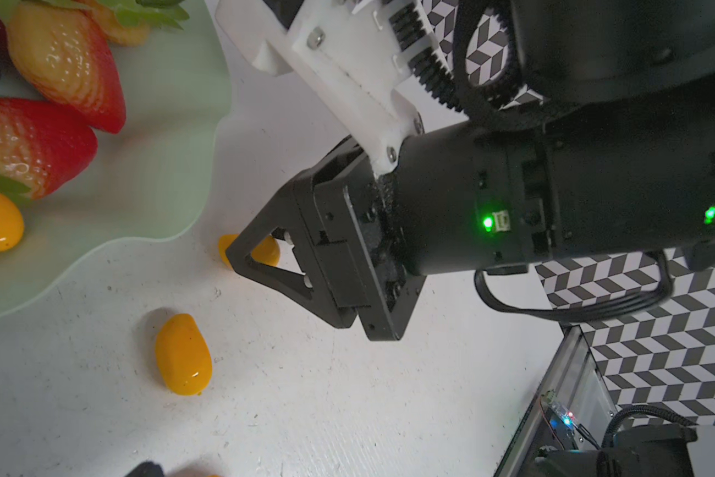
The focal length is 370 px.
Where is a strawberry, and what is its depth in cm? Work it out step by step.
Location: (31, 141)
Edges: (6, 177), (32, 100)
Apparent size = √((32 − 6)² + (177 − 100)²) = 81 px
Actual size ≈ 3.3 cm
Depth = focal length × actual size ÷ apparent size = 370 × 3.3 ÷ 81 = 15.1 cm
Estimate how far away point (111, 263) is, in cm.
19.0
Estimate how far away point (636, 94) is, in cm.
8.2
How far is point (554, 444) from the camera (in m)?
0.421
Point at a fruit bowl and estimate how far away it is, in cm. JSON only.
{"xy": [141, 192], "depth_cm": 16.6}
